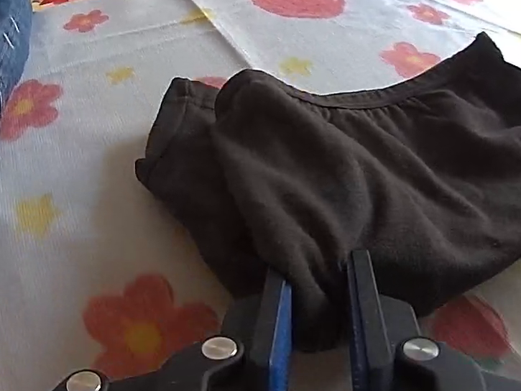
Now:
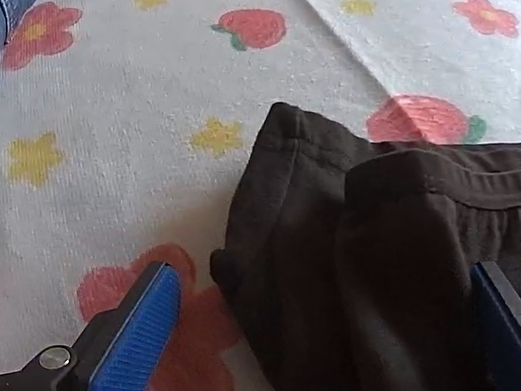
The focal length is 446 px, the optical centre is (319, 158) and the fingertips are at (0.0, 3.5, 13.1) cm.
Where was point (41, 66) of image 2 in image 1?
[33, 137]
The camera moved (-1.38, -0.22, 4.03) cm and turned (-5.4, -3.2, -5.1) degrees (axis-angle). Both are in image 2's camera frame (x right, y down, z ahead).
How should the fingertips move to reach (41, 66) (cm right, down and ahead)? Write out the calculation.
Same point in image 1: (33, 137)
Lens distortion: too large to triangulate
Depth by eye ≈ 17.7 cm
Right of the camera ≈ -13.1 cm
Down from the camera ≈ -4.3 cm
From the fingertips = (right, down, depth) - fingertips = (-13.1, -4.3, 17.7) - (0.0, 3.5, 13.1) = (-13.1, -7.8, 4.6) cm
Would the fingertips close on that exact spot? no
